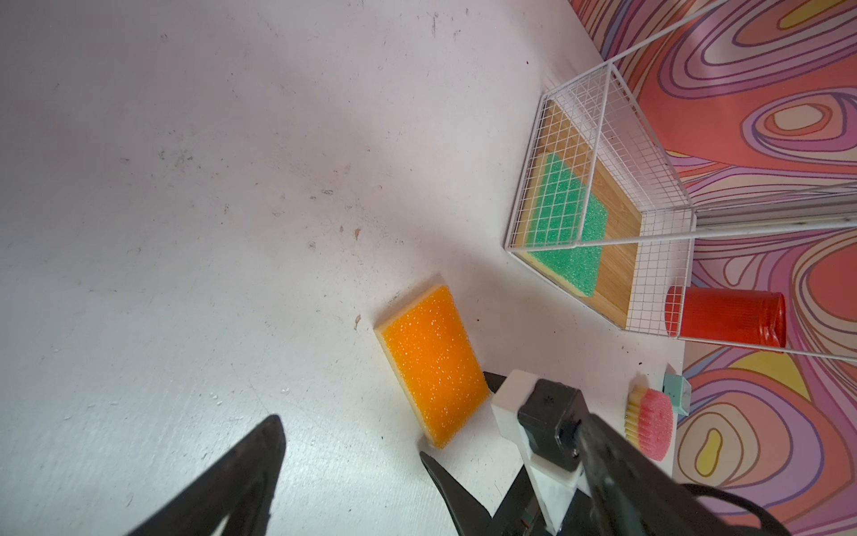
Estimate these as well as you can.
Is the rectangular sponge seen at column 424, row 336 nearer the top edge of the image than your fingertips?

Yes.

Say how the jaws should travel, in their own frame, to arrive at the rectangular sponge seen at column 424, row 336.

0.2 inches left; 3.0 inches down; 5.3 inches forward.

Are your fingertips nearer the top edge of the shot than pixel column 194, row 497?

Yes.

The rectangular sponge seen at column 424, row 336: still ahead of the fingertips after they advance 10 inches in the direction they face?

No.

